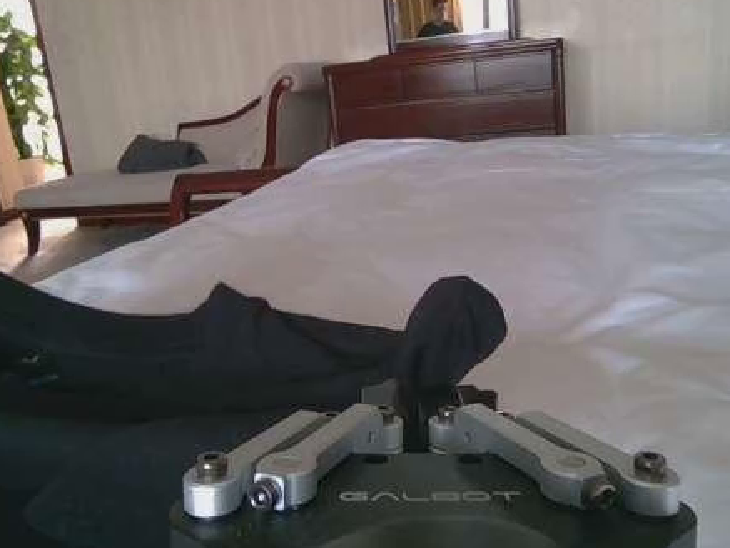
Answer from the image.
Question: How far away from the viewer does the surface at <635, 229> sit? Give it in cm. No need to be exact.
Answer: 71 cm

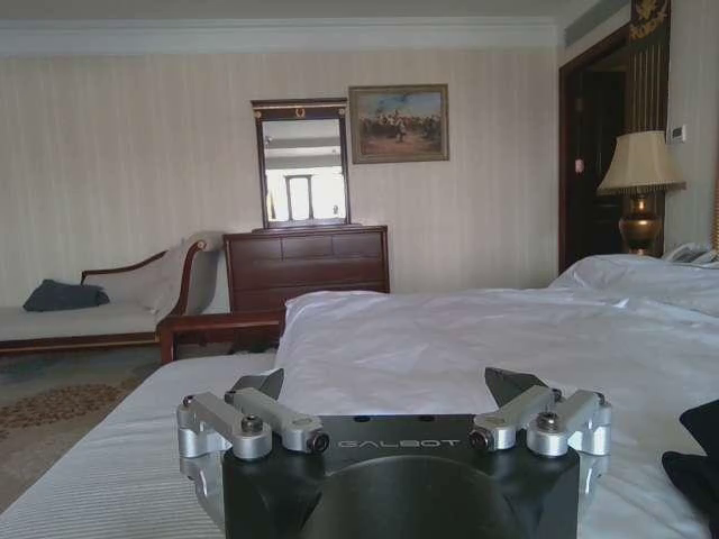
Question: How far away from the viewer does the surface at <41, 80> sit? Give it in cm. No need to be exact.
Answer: 327 cm

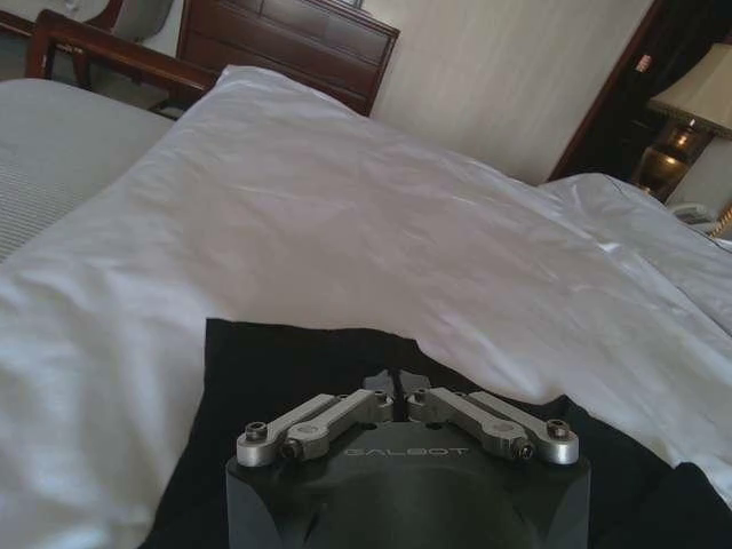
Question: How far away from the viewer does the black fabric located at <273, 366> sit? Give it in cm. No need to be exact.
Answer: 32 cm

